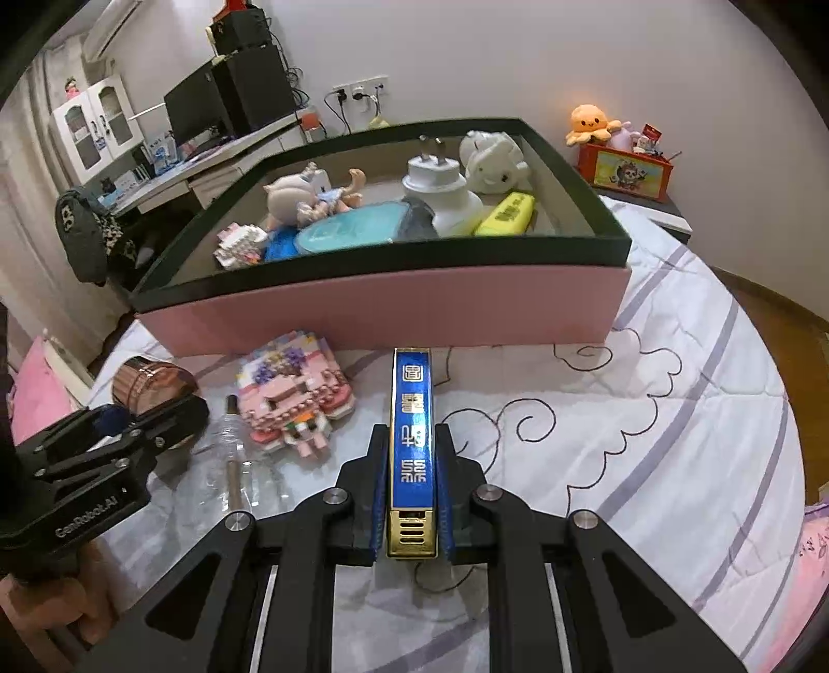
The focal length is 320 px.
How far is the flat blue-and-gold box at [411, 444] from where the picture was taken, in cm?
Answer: 10.3 cm.
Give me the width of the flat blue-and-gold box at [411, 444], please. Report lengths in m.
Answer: 0.014 m.
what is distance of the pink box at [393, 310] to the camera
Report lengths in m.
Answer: 0.139 m.
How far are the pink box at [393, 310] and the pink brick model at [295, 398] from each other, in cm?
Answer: 5.7 cm.
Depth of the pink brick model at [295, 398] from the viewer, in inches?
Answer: 5.0 in.
